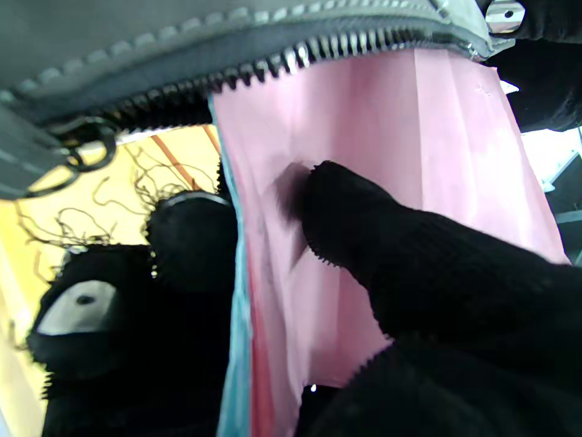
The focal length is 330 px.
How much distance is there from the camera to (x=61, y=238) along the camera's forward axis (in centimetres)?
39.9

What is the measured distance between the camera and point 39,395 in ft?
1.103

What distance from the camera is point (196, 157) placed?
21.18 inches

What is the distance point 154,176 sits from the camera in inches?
19.33

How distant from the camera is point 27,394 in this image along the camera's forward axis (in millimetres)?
331

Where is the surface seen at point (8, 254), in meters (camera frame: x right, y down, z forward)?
(-0.339, 0.043, 0.366)

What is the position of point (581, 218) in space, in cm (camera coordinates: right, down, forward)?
(412.4, -0.4, 505.7)

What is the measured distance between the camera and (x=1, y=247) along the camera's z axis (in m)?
0.366

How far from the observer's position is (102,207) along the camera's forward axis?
43.8 centimetres

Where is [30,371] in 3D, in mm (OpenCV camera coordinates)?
(-287, 168, 337)

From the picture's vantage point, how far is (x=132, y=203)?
1.510 feet

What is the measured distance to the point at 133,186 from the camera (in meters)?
0.470
